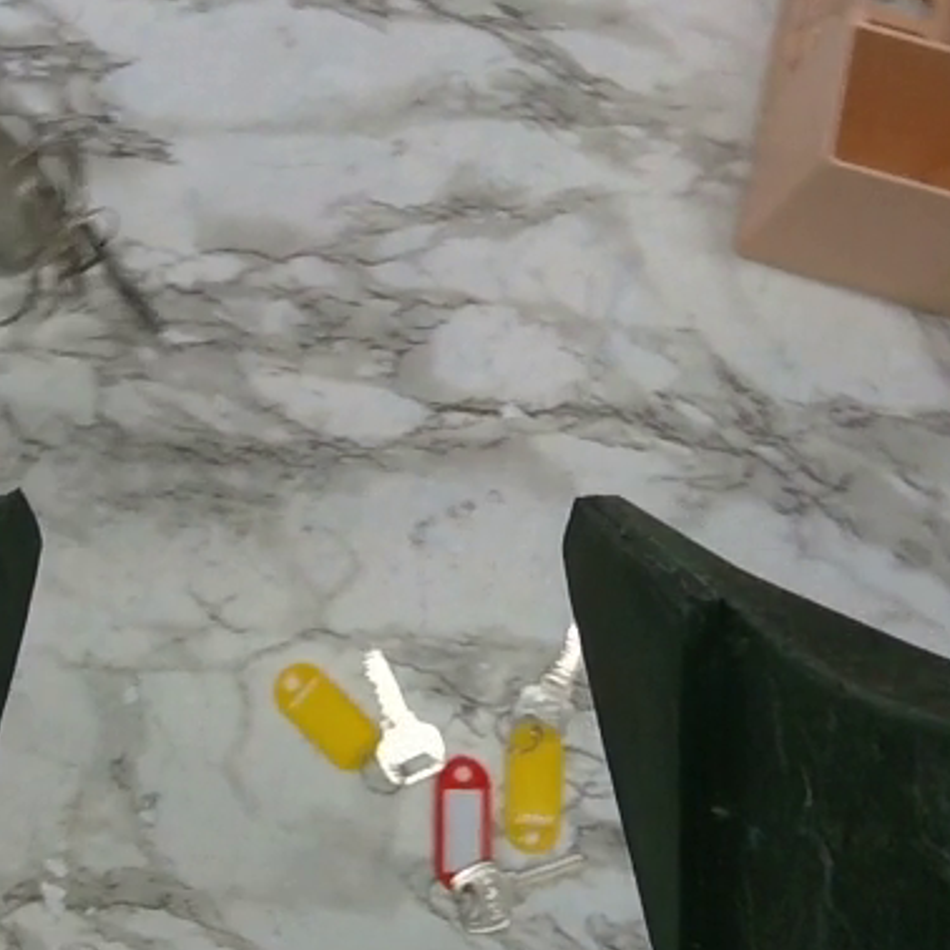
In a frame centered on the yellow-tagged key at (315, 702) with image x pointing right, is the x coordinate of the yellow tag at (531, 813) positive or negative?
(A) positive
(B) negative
A
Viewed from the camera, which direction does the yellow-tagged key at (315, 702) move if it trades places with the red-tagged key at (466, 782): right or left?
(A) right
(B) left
A
